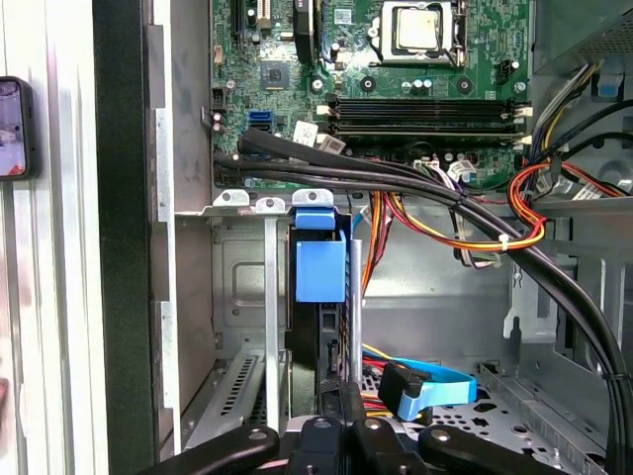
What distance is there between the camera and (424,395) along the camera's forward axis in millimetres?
153

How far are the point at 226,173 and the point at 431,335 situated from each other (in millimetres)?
212

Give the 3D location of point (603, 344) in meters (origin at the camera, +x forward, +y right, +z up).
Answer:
(0.198, 0.147, -0.053)

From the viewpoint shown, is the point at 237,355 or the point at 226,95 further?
the point at 237,355

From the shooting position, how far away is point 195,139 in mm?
266

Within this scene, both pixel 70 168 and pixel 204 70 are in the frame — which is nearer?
pixel 204 70

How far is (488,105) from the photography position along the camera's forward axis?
0.295m

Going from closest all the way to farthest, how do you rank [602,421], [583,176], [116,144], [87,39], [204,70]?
[116,144], [602,421], [583,176], [204,70], [87,39]

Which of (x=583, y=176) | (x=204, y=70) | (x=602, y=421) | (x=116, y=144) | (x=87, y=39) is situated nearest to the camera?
(x=116, y=144)

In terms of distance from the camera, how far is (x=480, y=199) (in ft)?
1.012

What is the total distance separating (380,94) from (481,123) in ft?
0.266

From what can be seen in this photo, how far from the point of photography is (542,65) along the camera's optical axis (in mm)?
299

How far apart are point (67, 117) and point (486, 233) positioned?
1.078 feet

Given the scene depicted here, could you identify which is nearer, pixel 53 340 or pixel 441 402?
pixel 441 402

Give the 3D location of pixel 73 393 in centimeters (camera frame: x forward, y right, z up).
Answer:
(32.9, -20.7, -12.8)

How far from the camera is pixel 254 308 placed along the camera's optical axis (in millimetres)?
323

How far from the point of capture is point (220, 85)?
0.977 ft

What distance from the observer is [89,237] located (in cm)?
31.9

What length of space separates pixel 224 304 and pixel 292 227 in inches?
6.95

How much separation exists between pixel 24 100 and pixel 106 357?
0.262 meters

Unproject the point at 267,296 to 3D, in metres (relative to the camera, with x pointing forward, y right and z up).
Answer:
(0.169, -0.021, -0.023)

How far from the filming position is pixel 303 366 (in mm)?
173

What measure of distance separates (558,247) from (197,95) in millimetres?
270
